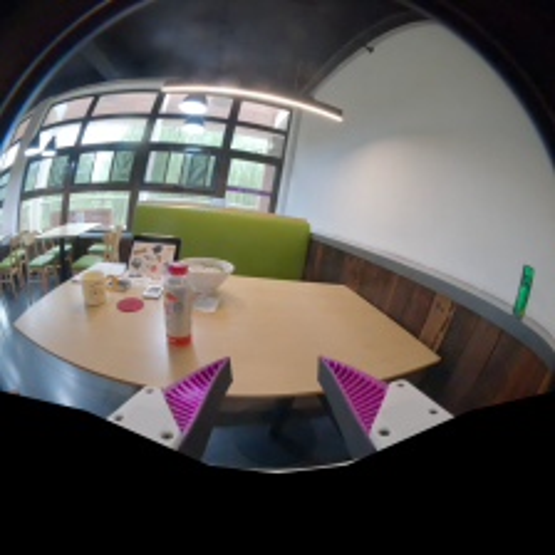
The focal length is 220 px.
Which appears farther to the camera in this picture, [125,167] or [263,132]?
[263,132]

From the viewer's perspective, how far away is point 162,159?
2519 millimetres

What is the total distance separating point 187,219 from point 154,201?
30.3 cm

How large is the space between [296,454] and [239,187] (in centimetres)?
332.4

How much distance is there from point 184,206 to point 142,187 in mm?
2041

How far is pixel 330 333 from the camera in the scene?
613 millimetres

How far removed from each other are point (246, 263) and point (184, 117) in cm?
272.5

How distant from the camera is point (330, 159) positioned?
1841 millimetres

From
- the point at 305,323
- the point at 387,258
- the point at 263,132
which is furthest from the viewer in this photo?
the point at 263,132

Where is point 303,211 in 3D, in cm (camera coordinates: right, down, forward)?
(28.8, -75.4, 244.8)

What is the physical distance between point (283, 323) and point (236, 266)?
3.107ft

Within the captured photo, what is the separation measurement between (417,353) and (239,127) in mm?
3522

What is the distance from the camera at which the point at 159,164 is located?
8.319ft

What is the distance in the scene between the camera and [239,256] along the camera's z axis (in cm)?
148.9

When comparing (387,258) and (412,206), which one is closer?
(387,258)

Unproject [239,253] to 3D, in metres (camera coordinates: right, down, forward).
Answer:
(-0.276, -0.155, 1.484)

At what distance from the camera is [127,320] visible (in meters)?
0.451

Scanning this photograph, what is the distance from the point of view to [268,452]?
85.6cm

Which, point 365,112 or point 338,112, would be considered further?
point 365,112

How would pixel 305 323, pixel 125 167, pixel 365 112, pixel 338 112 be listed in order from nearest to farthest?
pixel 305 323, pixel 338 112, pixel 365 112, pixel 125 167

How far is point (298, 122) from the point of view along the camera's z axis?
9.020 ft

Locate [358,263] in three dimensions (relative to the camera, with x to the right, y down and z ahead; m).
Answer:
(0.407, -0.064, 1.062)

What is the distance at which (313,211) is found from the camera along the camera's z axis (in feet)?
7.191
